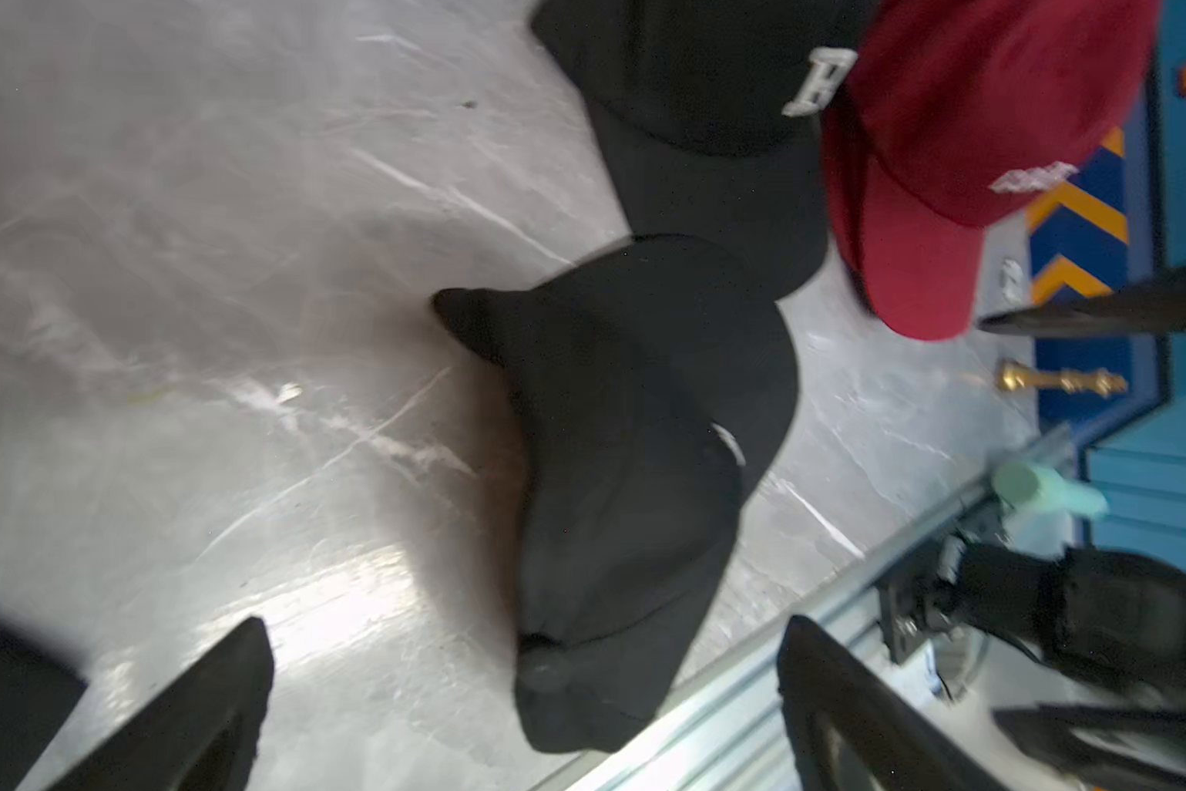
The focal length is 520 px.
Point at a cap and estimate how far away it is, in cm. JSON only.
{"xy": [708, 8], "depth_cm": 22.3}
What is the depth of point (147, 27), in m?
0.171
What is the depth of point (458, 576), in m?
0.228
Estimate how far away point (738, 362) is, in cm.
30.1
